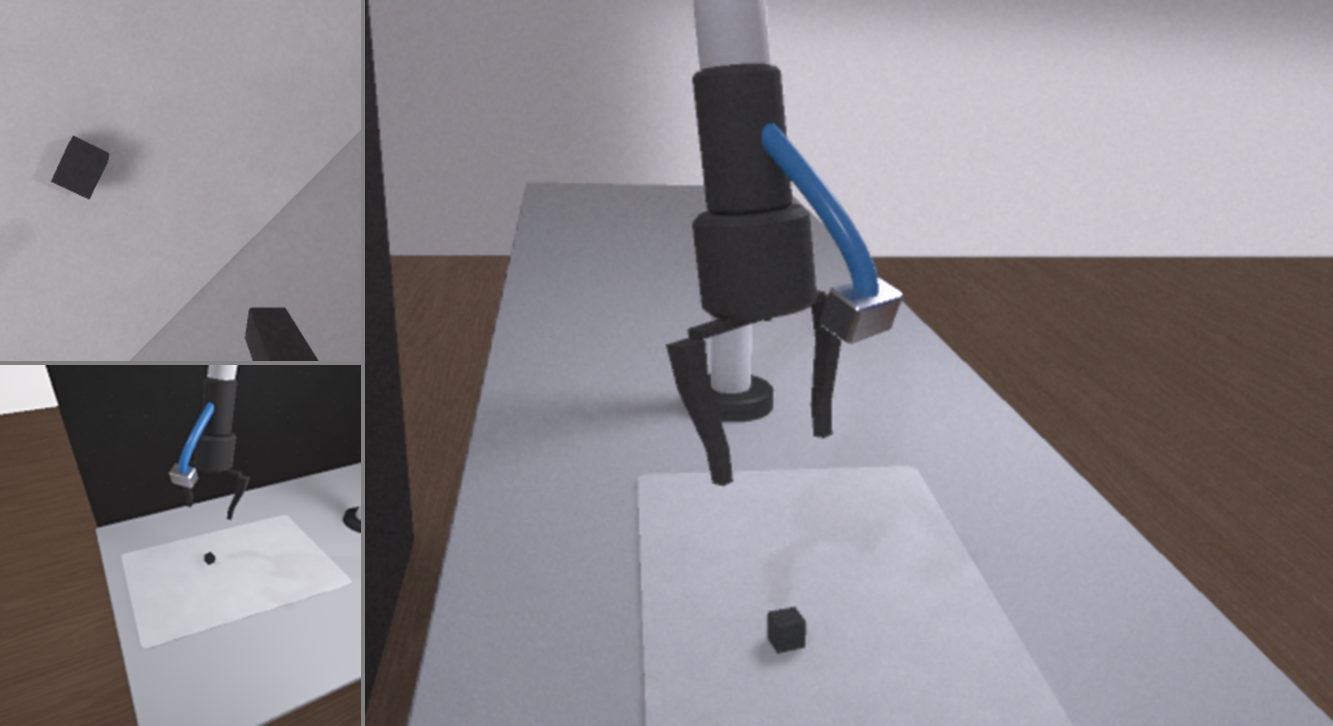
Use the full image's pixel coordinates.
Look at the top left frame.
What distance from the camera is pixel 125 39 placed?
22.6 cm

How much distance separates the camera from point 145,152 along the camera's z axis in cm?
24.1

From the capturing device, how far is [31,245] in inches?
9.80

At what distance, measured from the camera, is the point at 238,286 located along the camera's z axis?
0.885 feet

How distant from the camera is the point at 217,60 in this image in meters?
0.233

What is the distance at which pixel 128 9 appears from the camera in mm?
223

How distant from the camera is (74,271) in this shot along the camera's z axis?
255 millimetres

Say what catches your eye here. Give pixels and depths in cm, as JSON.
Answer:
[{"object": "cube", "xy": [80, 167], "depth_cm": 22.0}]
